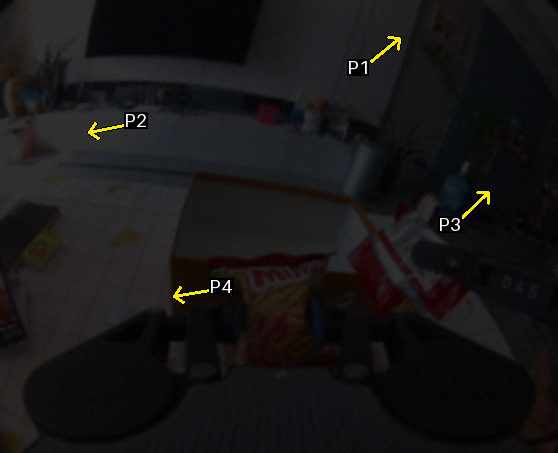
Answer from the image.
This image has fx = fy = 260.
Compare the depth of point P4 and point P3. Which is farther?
point P3
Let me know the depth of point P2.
133 cm
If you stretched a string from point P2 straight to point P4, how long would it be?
177 cm
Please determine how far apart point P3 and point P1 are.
188 cm
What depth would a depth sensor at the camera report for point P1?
146 cm
